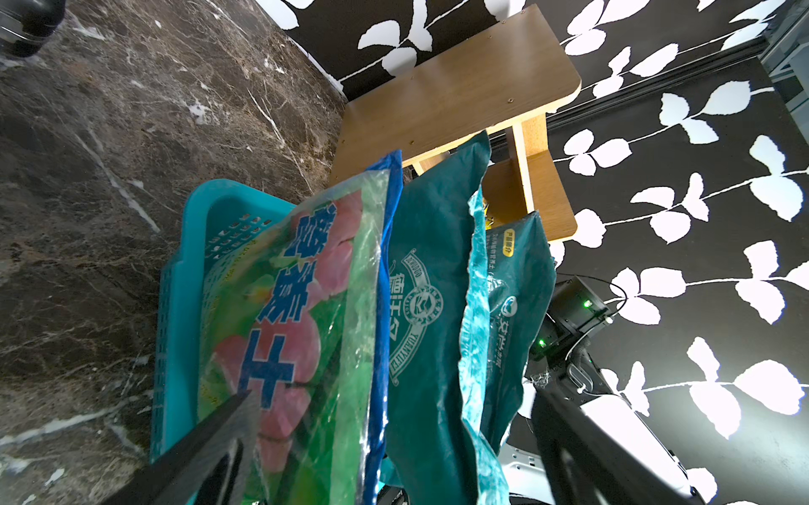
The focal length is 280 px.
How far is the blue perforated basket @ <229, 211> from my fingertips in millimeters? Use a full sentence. The straight-line distance between the gripper tips and the blue perforated basket is 190mm.
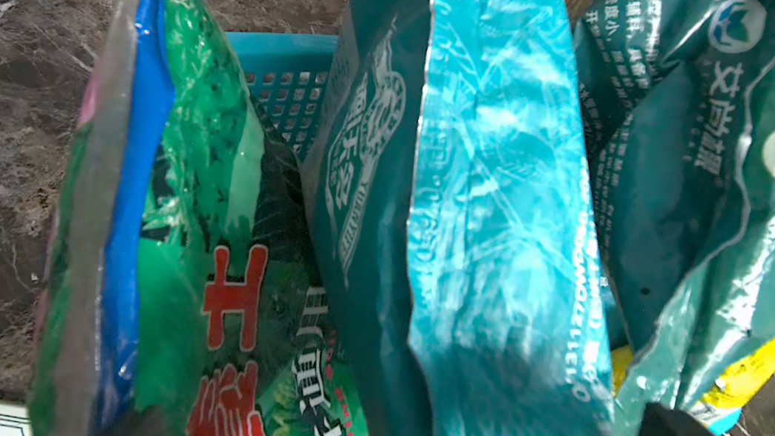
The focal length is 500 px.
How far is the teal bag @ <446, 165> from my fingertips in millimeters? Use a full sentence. The straight-line distance between the gripper tips and the teal bag @ <446, 165> is 49mm.
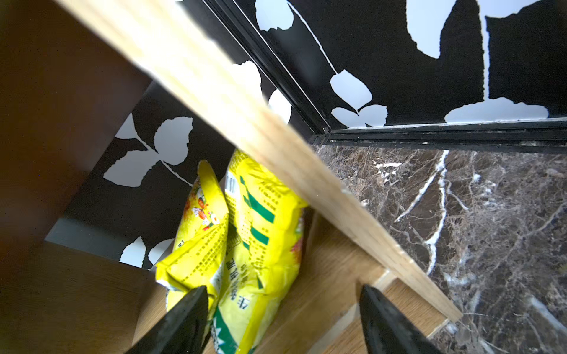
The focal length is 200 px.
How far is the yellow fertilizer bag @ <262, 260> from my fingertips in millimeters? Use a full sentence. The straight-line distance between the gripper tips and the yellow fertilizer bag @ <262, 260> is 20mm.
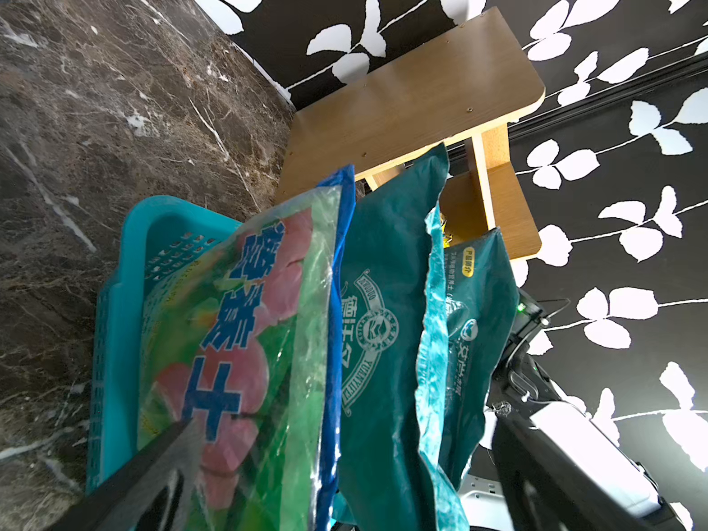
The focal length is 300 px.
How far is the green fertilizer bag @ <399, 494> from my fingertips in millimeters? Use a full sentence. The straight-line distance between the gripper tips and the green fertilizer bag @ <399, 494> is 56mm.
